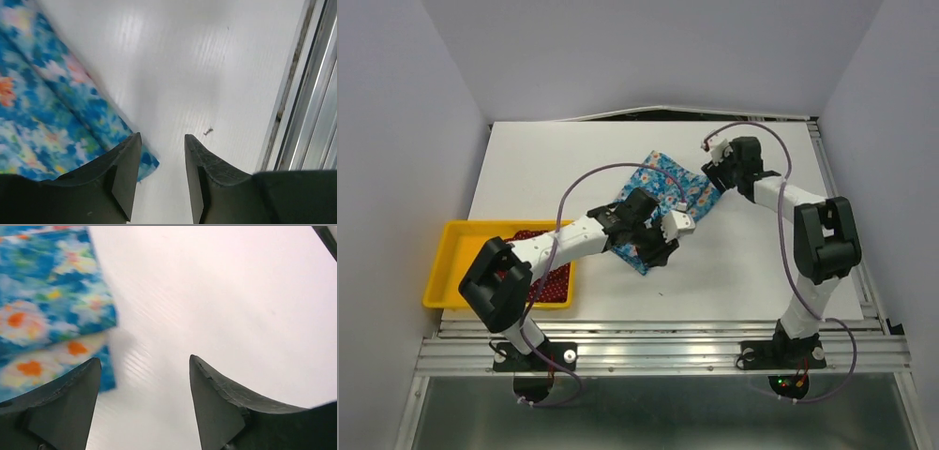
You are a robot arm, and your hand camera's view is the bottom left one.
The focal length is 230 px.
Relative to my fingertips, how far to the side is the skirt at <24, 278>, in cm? 10 to the left
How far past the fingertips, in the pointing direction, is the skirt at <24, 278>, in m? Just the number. 0.07
